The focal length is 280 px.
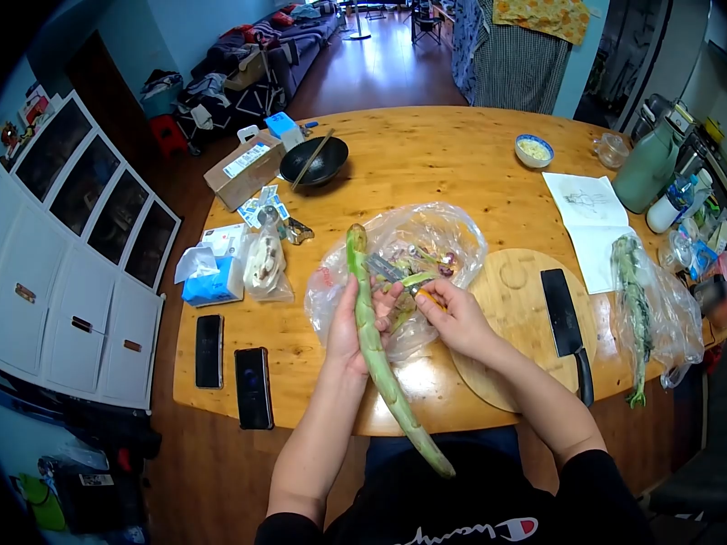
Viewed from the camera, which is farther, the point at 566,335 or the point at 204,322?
the point at 204,322

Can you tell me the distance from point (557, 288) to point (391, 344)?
0.356 metres

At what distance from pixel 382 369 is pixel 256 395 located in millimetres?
312

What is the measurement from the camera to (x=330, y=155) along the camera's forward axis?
2.194 ft

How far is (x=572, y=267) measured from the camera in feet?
1.626

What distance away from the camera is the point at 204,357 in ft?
1.716

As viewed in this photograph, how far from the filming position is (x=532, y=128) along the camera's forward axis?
2.360 ft

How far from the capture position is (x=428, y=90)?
6.920 ft

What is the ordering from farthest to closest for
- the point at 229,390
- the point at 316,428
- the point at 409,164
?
the point at 409,164
the point at 229,390
the point at 316,428

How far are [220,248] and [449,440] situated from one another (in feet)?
2.217

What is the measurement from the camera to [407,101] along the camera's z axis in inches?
81.29

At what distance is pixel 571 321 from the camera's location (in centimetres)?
43.2

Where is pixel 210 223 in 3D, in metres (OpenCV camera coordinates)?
(-0.439, -0.141, 0.708)

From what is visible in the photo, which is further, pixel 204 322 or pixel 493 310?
pixel 204 322

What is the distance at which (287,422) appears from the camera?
45.9 cm

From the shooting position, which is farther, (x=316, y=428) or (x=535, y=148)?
(x=535, y=148)

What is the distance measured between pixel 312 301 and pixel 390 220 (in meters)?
0.214

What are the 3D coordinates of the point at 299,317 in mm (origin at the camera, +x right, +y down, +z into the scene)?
(-128, 89, 545)

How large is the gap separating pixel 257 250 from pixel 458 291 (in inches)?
15.93

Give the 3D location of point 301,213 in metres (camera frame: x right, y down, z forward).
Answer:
(-0.151, -0.143, 0.659)

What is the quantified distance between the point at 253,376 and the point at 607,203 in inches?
38.54

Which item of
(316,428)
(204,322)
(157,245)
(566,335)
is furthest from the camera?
(157,245)

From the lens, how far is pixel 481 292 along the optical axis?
49.5 centimetres
